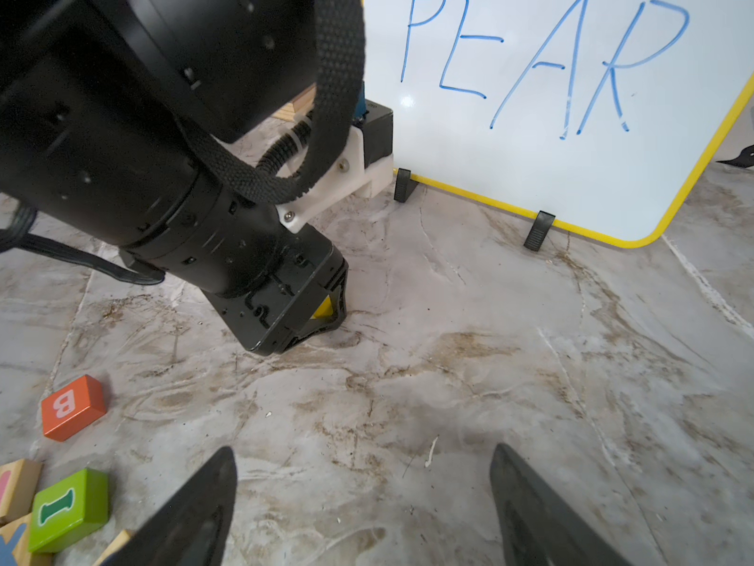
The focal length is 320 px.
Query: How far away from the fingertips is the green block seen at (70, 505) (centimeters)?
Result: Looks like 19.7cm.
